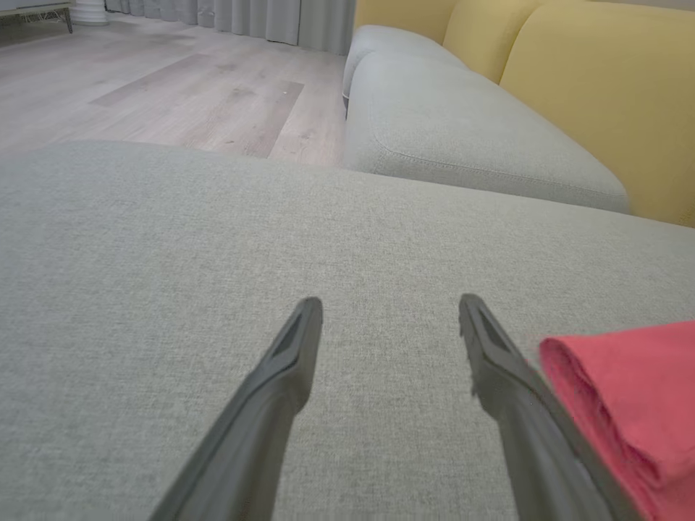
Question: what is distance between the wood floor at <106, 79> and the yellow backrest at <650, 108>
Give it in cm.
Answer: around 205.8 cm

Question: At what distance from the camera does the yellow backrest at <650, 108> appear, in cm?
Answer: around 68.2 cm

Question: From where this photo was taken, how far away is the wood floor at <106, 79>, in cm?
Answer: around 170.3 cm

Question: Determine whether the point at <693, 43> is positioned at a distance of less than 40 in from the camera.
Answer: yep

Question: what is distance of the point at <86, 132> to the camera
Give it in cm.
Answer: around 125.3 cm

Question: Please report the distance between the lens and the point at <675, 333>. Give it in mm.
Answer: around 220 mm

